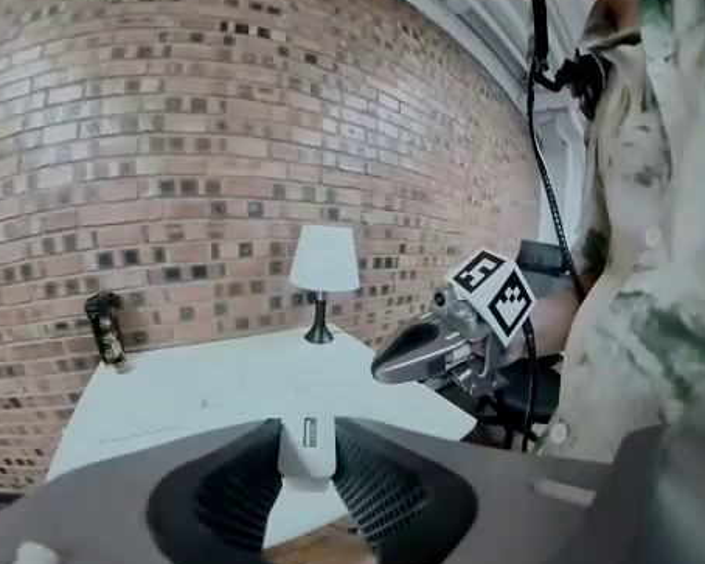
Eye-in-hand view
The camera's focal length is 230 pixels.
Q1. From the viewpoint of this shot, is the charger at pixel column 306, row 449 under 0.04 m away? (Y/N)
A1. N

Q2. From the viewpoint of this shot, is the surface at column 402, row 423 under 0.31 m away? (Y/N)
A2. N

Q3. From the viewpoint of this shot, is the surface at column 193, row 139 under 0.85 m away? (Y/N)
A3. Y

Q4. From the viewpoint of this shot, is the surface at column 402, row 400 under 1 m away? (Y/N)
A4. Y

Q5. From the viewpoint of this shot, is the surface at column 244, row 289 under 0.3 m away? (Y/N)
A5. N

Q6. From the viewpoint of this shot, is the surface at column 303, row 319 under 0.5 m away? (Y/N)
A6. N

